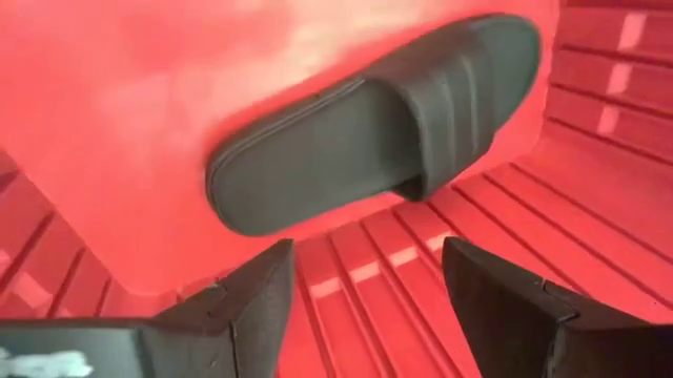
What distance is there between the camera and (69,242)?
0.216m

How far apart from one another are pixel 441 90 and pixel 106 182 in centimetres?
21.9

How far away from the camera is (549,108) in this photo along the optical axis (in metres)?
0.301

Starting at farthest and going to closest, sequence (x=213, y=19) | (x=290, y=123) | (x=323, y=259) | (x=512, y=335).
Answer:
(x=323, y=259), (x=290, y=123), (x=213, y=19), (x=512, y=335)

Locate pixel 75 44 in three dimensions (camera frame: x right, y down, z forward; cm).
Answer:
(-13.9, -7.8, 17.8)

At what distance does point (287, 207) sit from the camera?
0.848 feet

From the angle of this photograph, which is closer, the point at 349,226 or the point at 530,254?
the point at 530,254

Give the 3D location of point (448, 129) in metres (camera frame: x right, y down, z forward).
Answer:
(0.072, -0.040, 0.222)

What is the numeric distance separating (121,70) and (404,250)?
220 mm

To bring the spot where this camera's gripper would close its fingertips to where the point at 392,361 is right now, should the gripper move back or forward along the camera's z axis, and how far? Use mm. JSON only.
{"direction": "forward", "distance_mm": 89}

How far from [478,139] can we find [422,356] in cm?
15.2

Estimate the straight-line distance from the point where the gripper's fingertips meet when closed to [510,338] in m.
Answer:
0.048

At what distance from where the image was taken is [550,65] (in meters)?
0.285

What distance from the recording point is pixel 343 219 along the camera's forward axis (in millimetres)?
292

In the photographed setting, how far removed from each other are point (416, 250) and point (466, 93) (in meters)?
0.119

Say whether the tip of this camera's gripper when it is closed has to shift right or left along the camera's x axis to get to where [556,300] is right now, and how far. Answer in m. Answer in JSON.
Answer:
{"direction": "right", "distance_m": 0.032}

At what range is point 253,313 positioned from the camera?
0.223 ft

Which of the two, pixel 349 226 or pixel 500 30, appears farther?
pixel 349 226

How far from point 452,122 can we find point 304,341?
17.1 centimetres

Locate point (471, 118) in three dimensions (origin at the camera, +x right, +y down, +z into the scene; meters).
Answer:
(0.090, -0.050, 0.231)

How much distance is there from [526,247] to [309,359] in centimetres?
17.0

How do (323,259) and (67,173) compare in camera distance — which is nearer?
(67,173)

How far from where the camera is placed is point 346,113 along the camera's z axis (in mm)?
235

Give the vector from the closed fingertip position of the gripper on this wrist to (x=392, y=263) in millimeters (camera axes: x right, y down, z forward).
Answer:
(30, 36, 147)

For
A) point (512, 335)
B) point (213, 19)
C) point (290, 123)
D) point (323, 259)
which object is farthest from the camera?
point (323, 259)

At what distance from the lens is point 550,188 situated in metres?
0.287

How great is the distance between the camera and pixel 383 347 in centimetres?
20.7
